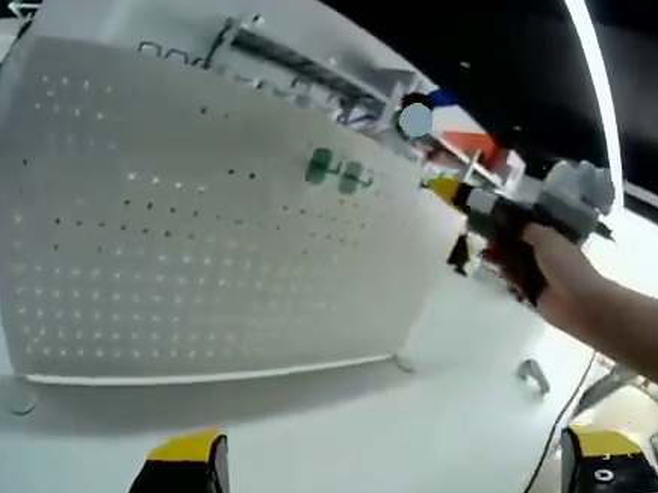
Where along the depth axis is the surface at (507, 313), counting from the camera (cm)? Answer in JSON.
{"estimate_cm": 136.7}
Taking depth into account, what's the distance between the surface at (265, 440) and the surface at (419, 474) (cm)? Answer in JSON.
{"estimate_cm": 20.9}
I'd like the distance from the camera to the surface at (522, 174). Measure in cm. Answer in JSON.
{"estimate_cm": 471.4}
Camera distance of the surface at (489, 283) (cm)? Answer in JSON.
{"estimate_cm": 198.8}
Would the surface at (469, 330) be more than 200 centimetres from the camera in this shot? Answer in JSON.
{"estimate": false}
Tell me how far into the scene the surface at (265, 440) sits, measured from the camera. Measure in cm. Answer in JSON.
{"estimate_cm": 33.6}
